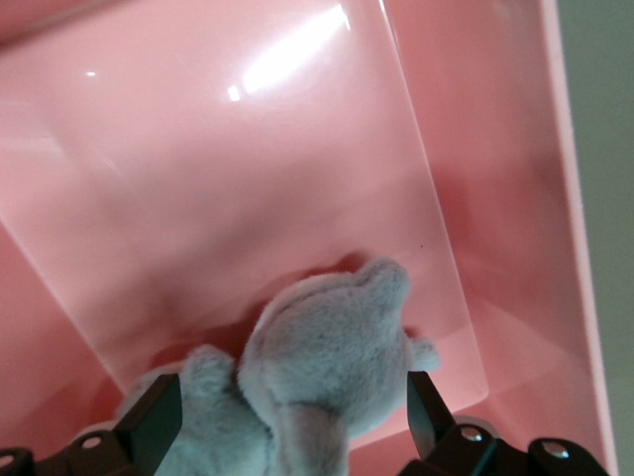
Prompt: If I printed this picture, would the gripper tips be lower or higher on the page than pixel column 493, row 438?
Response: higher

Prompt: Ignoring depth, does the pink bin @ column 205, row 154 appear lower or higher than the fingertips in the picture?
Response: higher

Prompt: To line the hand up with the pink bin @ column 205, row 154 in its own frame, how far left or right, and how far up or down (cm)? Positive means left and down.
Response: 4.5, -9.8

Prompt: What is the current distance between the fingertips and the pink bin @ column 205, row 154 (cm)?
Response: 11.5

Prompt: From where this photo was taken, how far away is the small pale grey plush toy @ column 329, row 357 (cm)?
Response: 16.0

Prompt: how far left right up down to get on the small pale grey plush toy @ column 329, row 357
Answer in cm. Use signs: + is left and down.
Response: -1.5, -1.1

